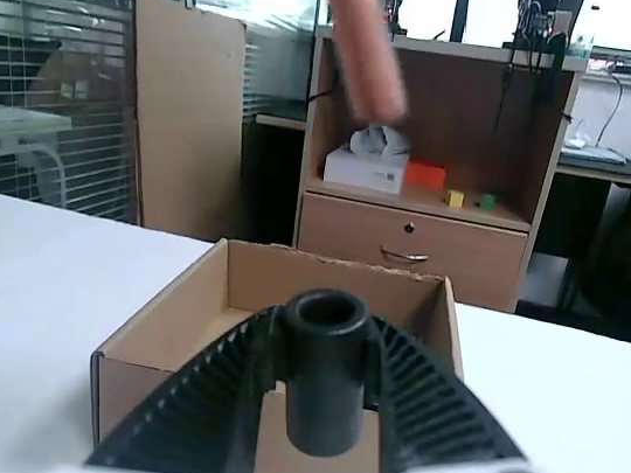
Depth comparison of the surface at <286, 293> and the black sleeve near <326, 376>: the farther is the surface at <286, 293>.
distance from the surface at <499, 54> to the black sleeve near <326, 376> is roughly 0.962 metres
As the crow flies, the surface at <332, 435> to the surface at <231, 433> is 0.040 metres.
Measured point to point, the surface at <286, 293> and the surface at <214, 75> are 0.892 metres apart.
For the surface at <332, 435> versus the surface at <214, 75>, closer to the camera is the surface at <332, 435>.
